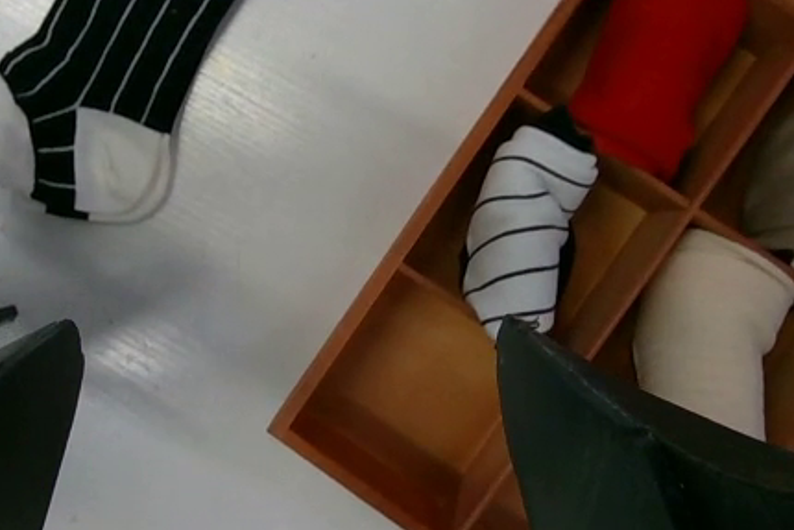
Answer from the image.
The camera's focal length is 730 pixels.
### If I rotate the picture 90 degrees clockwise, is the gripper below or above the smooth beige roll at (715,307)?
Above.

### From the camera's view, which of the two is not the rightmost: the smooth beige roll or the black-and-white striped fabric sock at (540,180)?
The black-and-white striped fabric sock.

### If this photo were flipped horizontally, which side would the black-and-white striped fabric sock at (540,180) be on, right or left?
Left.

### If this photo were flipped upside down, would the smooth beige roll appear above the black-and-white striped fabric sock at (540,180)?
Yes.

